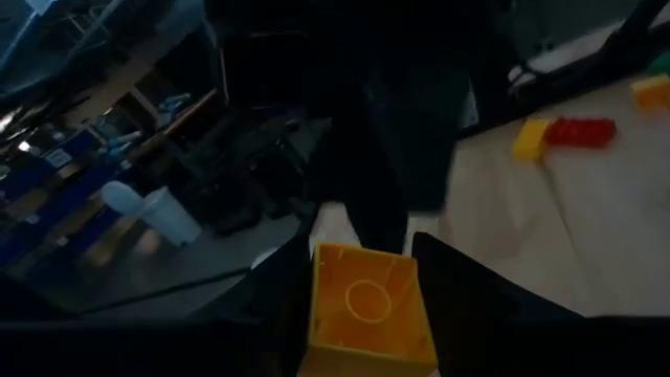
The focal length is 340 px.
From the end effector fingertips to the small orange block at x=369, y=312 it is 1in.
